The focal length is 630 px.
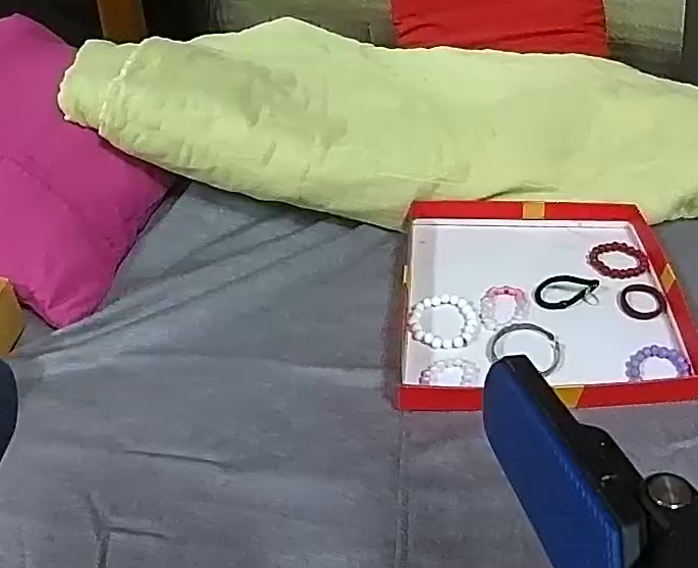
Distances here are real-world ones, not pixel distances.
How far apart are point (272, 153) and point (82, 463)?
37.0 centimetres

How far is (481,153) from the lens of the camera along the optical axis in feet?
2.234

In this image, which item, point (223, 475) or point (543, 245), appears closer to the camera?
point (223, 475)

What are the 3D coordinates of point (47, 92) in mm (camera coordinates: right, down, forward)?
(-365, -228, 670)

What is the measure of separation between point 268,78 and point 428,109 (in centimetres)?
21.0

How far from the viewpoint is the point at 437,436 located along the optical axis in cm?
48.2

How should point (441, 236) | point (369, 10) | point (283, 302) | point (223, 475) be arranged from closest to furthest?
point (223, 475), point (283, 302), point (441, 236), point (369, 10)

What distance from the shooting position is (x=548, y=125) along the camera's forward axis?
0.713m

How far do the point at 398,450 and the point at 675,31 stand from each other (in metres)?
1.071

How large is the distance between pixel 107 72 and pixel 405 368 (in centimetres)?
46.6

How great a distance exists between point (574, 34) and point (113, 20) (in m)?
0.842

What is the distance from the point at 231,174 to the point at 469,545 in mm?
450

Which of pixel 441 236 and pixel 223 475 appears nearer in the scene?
pixel 223 475

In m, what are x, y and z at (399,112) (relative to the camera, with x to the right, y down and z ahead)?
(0.063, -0.199, 0.718)

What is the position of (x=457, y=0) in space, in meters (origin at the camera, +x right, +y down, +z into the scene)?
(0.213, -0.508, 1.053)

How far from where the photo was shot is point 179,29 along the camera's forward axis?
117.4 cm

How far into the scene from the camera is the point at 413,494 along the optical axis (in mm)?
439

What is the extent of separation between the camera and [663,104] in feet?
2.353

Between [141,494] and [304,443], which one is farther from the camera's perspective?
[304,443]

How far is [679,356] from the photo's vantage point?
0.505m

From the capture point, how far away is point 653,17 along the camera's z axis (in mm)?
1076

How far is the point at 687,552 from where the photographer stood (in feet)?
0.228

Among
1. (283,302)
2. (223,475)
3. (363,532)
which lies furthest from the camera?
(283,302)
